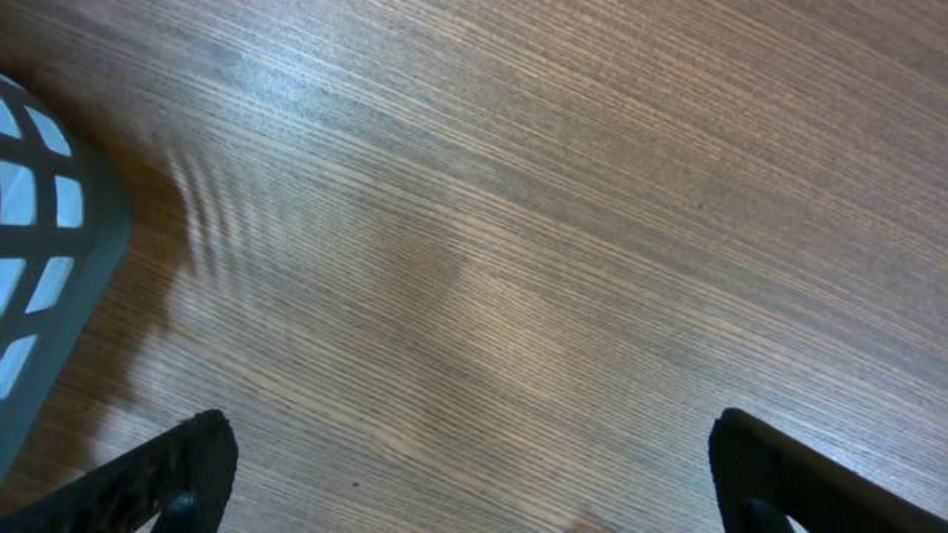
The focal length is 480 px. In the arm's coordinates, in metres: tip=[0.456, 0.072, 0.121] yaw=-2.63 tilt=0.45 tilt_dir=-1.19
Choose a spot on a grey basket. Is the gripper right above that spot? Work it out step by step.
Grey basket: at (64, 199)
Spot straight below the gripper: (455, 337)
Offset right in the picture ≈ -0.136 m
Offset up in the picture ≈ 0.056 m
Picture right, in the arm's axes = (cos(yaw), sin(yaw)) = (cos(-2.63), sin(-2.63)) = (-0.872, -0.490)
Picture up, in the arm's axes = (-sin(yaw), cos(yaw)) = (0.490, -0.872)
Move = offset right × picture right + offset up × picture up = -0.136 × (-0.872, -0.490) + 0.056 × (0.490, -0.872) = (0.146, 0.018) m
New position = tip + move = (0.456, 0.072) + (0.146, 0.018) = (0.602, 0.090) m
Length of the move = √(0.146² + 0.018²) = 0.147 m
Lined up (within 0.02 m)? 0.147 ≥ 0.02, so no
